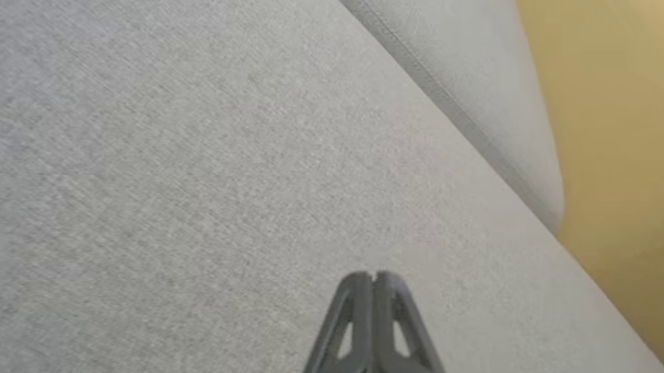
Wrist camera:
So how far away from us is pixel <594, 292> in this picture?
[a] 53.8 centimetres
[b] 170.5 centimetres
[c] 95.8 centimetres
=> [a] 53.8 centimetres
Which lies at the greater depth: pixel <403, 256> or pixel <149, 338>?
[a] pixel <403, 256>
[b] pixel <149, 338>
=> [a] pixel <403, 256>
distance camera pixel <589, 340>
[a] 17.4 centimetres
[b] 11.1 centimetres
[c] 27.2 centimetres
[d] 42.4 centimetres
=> [d] 42.4 centimetres
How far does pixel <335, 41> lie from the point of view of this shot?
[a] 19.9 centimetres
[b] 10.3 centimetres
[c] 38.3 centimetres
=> [c] 38.3 centimetres
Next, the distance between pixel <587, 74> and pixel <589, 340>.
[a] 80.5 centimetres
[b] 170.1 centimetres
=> [a] 80.5 centimetres
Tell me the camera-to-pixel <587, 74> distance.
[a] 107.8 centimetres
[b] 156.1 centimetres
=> [a] 107.8 centimetres
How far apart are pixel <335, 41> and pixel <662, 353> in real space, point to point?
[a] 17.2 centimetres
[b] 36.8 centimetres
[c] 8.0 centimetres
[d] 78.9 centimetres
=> [d] 78.9 centimetres
